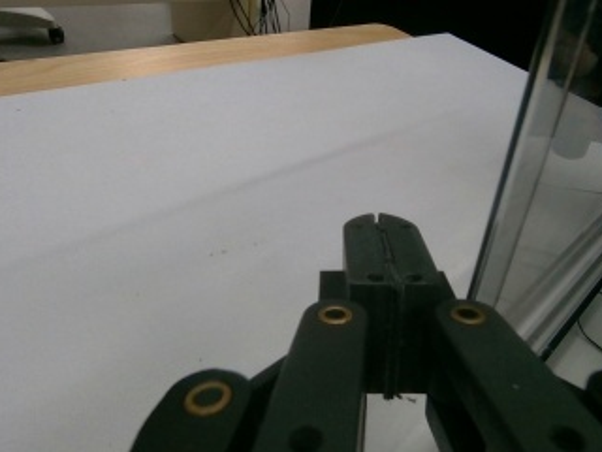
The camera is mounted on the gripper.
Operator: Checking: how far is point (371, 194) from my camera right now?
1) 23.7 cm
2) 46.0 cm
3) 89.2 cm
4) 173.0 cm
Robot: 1) 23.7 cm
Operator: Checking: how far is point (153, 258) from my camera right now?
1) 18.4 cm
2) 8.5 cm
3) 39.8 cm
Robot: 1) 18.4 cm
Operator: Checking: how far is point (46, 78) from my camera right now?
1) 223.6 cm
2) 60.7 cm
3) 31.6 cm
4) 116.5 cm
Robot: 3) 31.6 cm
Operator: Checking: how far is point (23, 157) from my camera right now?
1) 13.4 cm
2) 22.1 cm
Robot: 2) 22.1 cm
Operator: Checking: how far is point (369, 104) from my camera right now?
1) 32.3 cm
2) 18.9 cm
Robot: 1) 32.3 cm
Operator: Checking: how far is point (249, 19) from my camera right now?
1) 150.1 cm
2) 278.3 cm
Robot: 1) 150.1 cm
